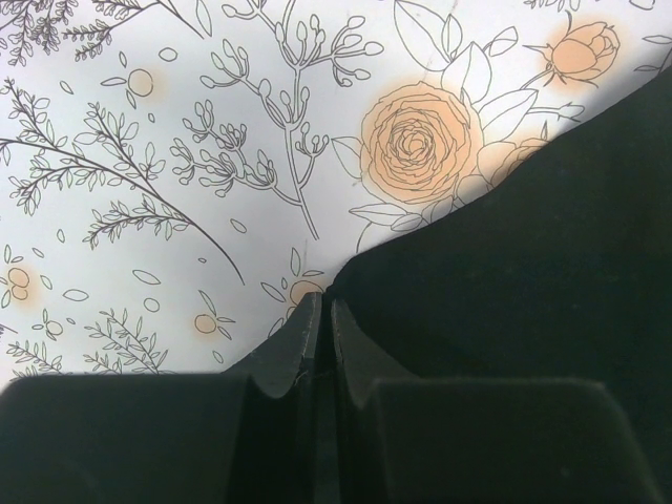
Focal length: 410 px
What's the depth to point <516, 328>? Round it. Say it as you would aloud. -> six inches
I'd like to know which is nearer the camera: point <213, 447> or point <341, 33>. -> point <213, 447>
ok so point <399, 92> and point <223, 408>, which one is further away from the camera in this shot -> point <399, 92>
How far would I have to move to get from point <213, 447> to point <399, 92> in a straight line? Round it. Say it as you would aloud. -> five inches
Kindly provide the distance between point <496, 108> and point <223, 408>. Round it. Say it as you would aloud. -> five inches
